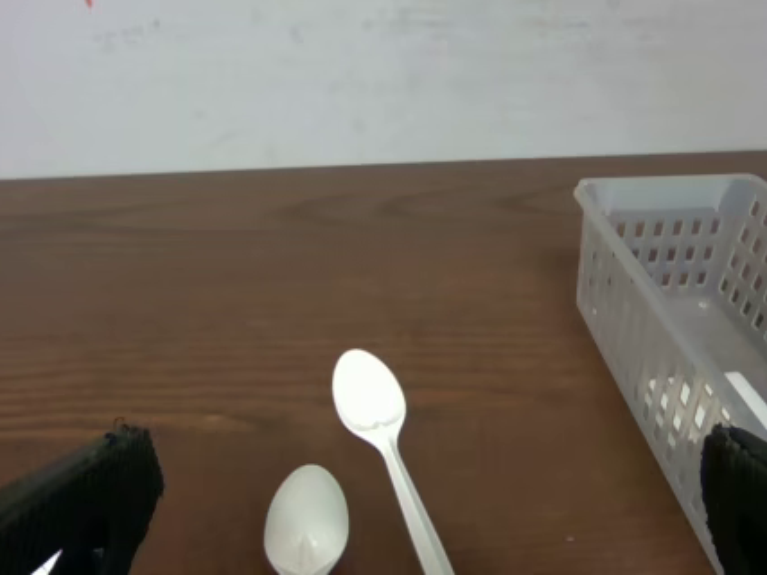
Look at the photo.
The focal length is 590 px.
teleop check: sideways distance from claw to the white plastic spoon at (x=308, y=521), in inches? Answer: Looks like 2.0 in to the left.
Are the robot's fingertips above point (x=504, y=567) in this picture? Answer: Yep.
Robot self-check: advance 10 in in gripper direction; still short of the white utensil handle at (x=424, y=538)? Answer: Nope
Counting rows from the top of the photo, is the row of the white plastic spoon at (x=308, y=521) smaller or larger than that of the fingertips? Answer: The row number is larger for the white plastic spoon at (x=308, y=521).
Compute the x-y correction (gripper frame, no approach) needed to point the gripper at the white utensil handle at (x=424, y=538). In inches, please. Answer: Correction is 0.1 in to the right and 6.2 in down.
